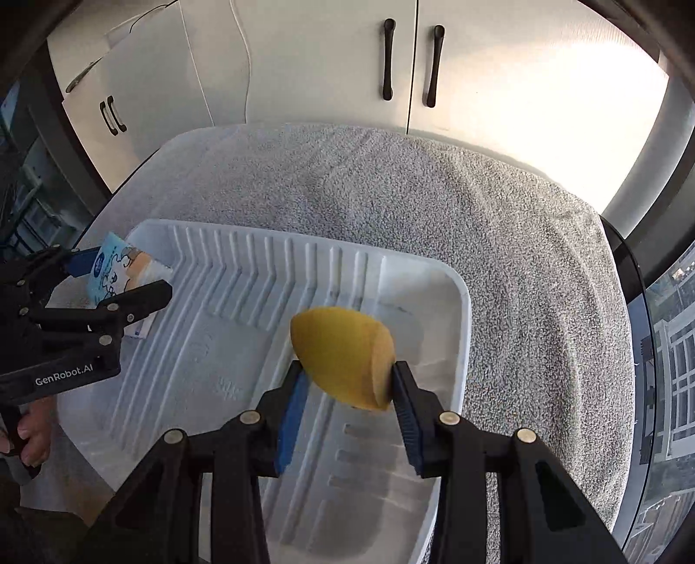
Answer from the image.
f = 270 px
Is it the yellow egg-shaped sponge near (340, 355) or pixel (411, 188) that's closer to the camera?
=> the yellow egg-shaped sponge near (340, 355)
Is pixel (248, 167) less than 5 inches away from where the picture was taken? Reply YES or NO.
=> NO
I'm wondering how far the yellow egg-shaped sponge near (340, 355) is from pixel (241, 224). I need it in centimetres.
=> roughly 16.2 centimetres
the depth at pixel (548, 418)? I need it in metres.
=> roughly 0.123 metres
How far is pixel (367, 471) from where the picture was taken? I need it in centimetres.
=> roughly 11.9 centimetres
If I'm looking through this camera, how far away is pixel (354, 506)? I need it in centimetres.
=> roughly 10.9 centimetres
